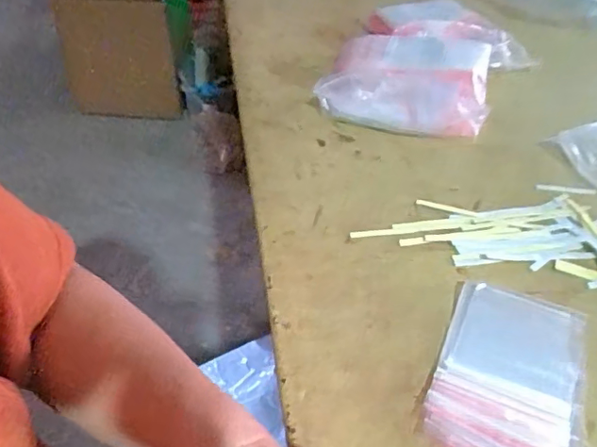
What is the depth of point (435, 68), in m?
0.55
